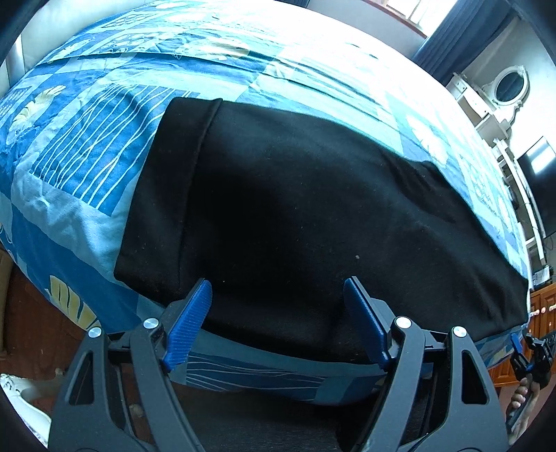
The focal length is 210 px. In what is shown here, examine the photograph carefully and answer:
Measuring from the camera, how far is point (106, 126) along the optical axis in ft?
0.481

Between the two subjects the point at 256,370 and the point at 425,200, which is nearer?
the point at 256,370

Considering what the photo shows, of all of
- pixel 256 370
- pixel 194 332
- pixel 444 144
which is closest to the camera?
pixel 194 332

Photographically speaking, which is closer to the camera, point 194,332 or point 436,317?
point 194,332

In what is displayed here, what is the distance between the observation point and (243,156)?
0.129 metres

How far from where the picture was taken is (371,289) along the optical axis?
126 mm

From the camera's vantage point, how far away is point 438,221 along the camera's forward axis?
188 millimetres

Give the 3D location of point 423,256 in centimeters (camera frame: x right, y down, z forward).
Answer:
(12.3, 2.7, 14.9)

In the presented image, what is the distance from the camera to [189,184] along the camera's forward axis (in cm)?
12.1

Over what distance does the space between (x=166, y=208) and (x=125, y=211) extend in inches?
1.71

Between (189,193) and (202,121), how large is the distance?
56 millimetres

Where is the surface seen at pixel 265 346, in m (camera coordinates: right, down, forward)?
(-0.007, 0.070, 0.110)

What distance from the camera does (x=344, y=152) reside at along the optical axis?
0.161 m

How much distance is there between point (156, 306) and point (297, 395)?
186 mm

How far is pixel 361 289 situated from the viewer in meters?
0.094

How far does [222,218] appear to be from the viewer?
0.122 m

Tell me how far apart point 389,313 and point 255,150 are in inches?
4.71

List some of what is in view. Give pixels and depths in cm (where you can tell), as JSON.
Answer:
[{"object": "blue patterned cover", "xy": [146, 70], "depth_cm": 19.9}, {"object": "oval mirror", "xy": [503, 90]}]
